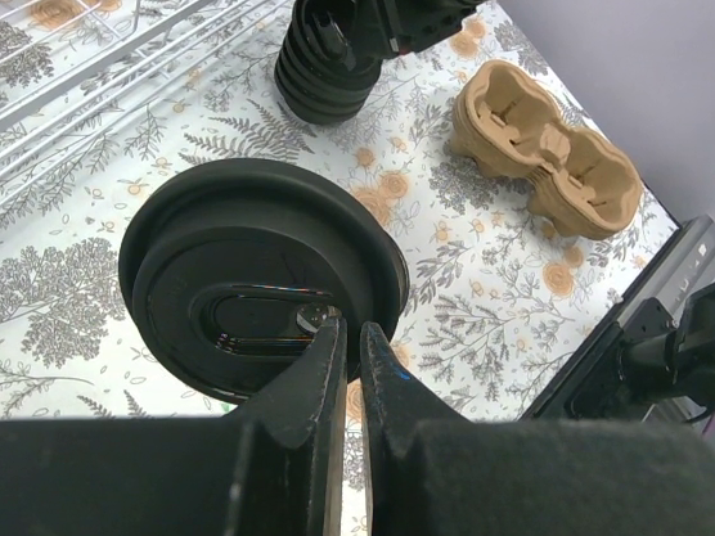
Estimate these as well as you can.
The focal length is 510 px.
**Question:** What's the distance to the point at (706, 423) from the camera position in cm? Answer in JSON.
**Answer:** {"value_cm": 54.3}

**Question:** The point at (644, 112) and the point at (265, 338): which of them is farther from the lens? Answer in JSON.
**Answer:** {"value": "point at (644, 112)"}

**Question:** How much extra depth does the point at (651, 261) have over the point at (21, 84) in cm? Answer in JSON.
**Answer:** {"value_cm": 21.9}

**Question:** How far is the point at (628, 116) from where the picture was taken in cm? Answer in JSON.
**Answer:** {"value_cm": 67.1}

